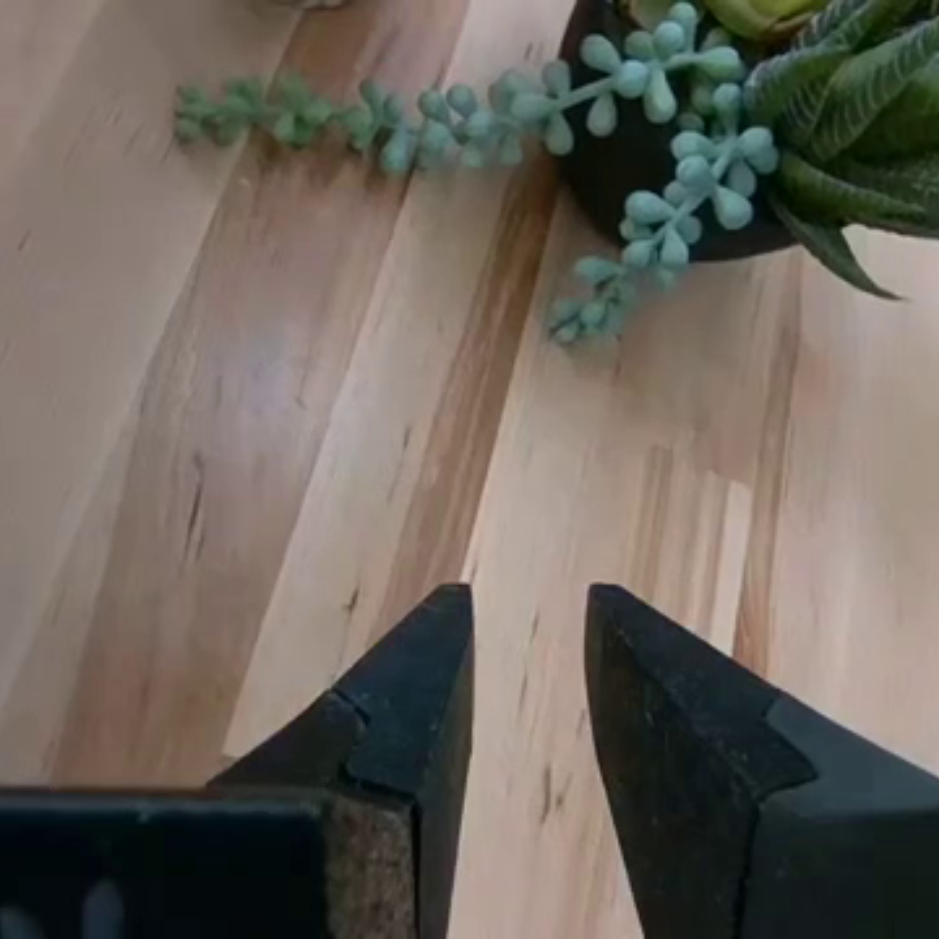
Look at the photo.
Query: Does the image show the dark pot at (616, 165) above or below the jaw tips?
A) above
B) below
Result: A
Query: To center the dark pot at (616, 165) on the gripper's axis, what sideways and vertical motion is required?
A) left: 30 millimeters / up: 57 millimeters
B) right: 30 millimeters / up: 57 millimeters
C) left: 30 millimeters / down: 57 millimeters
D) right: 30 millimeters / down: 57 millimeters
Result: B
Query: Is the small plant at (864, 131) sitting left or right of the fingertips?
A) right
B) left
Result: A
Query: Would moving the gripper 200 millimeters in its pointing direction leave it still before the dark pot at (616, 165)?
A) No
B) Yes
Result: A
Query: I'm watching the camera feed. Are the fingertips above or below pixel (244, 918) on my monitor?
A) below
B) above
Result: B
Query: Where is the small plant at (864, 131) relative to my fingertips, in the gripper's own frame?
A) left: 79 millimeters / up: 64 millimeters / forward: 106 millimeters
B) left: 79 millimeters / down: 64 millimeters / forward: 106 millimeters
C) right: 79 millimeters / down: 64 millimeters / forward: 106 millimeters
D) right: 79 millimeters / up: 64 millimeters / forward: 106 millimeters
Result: D
